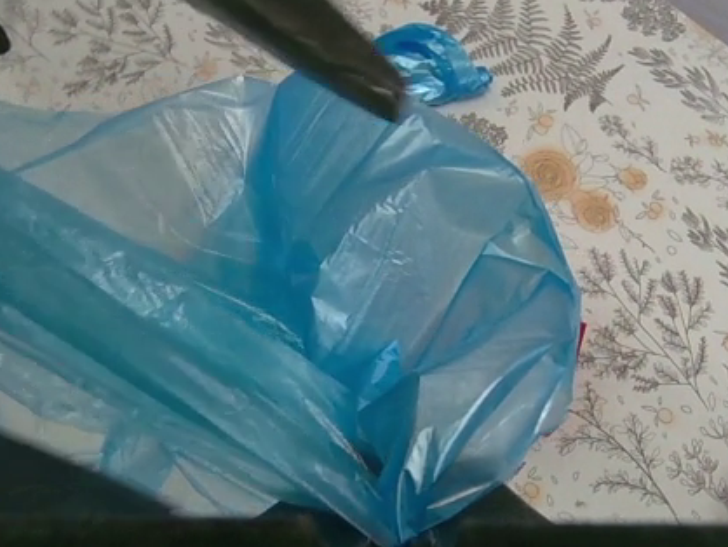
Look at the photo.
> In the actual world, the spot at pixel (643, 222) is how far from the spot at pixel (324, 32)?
The distance is about 41.0 cm.
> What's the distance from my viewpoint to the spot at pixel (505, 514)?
Looks like 7.9 cm.
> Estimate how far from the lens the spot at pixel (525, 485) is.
Approximately 38.3 cm.
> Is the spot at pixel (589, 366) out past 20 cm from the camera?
Yes.
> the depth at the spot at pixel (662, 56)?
Roughly 49.8 cm from the viewpoint.
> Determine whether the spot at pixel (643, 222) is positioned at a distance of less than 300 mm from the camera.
No.
